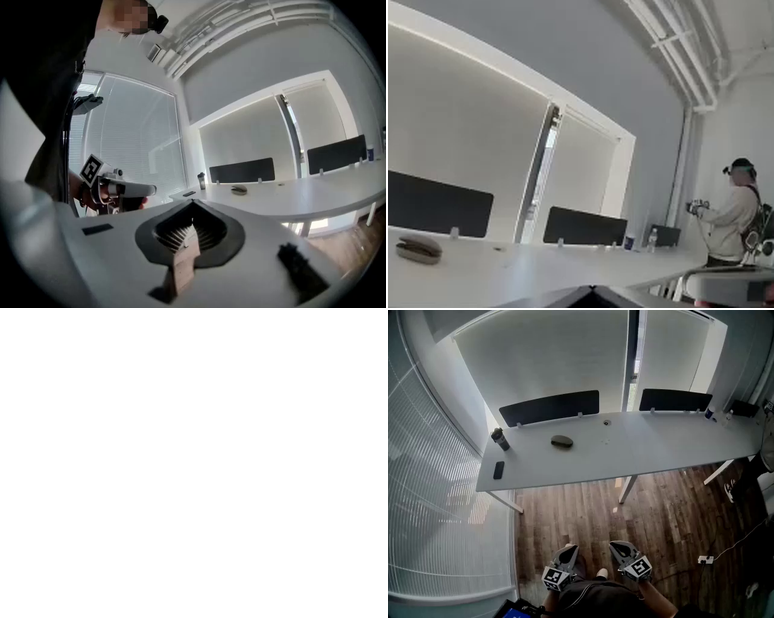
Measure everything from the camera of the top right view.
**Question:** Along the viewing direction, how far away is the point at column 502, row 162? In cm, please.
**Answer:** 127.2 centimetres

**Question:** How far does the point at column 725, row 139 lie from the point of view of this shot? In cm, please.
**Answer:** 271.7 centimetres

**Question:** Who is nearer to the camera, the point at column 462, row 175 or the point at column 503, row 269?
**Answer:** The point at column 503, row 269

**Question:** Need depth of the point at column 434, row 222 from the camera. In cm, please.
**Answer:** 80.9 centimetres

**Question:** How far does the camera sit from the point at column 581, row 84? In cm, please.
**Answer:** 154.6 centimetres

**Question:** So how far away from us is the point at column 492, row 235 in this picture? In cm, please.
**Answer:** 117.8 centimetres

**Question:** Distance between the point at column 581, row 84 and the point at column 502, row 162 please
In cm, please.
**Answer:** 81.5 centimetres

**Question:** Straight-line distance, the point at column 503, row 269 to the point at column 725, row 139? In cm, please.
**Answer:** 331.7 centimetres

